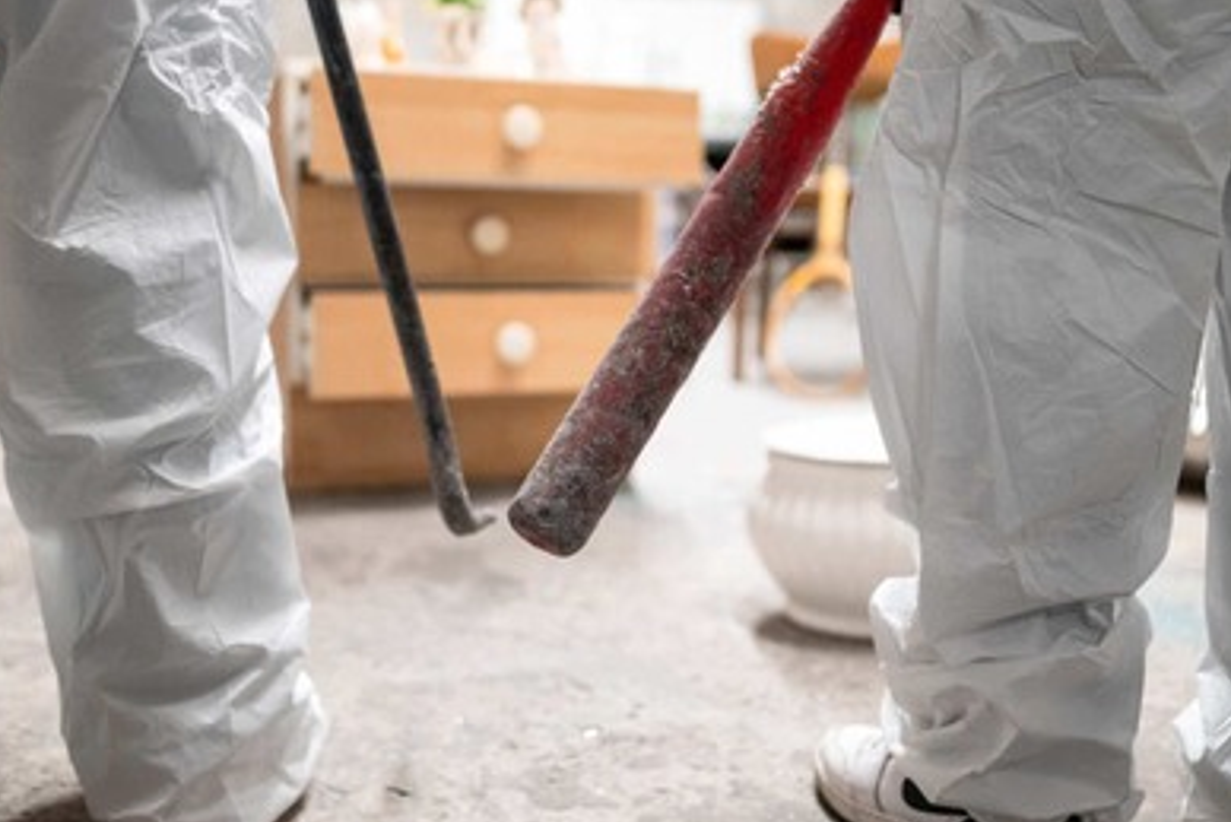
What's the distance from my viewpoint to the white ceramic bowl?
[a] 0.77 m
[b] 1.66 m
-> [b]
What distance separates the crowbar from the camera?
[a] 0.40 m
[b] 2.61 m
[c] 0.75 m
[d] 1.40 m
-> [d]
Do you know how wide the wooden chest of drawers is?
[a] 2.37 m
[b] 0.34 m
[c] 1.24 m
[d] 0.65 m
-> [d]
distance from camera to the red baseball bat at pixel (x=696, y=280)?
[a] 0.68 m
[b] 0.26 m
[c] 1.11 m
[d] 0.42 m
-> [c]
